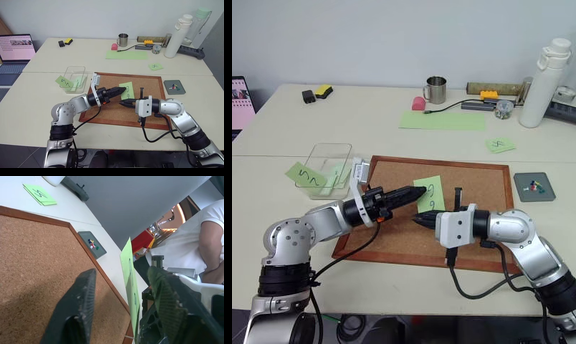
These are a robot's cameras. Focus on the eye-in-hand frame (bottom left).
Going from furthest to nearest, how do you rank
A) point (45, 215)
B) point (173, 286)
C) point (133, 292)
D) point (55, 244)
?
point (45, 215)
point (55, 244)
point (133, 292)
point (173, 286)

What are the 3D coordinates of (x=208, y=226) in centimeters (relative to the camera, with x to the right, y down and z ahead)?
(50.9, -18.5, 72.3)

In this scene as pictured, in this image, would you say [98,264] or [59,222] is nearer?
[59,222]

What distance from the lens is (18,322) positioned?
12.6cm

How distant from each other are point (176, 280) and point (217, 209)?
871mm

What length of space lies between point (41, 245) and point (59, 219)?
148mm

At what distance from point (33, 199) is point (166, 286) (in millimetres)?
332

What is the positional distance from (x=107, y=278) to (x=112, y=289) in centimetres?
3.2

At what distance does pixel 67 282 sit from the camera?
21.1 cm

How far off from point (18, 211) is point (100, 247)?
252mm

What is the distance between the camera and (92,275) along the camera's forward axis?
9.3cm

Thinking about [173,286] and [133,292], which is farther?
[133,292]

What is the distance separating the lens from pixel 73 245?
293mm

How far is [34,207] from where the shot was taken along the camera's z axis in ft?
0.92

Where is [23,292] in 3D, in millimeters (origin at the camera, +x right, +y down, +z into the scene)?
(-95, 34, 146)

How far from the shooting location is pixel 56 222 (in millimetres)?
296

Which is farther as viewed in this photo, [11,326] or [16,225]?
[16,225]

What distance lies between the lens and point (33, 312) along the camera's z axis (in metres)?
0.14

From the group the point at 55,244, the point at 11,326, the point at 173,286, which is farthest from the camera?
the point at 55,244

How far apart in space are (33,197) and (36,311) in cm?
26.9

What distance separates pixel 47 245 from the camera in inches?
8.90

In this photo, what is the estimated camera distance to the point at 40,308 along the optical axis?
5.92 inches

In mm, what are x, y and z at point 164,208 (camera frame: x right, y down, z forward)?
(328, -334, 867)
